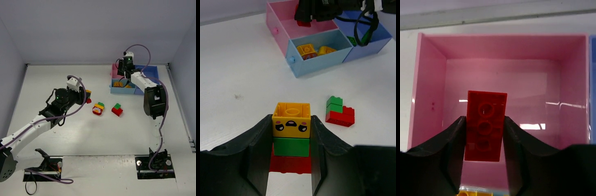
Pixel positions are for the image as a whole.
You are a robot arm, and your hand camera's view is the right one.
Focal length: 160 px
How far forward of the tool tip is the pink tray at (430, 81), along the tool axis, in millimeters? ~51 millimeters
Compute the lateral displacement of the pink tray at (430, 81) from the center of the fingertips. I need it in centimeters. 6.2 centimeters to the left
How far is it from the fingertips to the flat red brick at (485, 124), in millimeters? ~15 millimeters
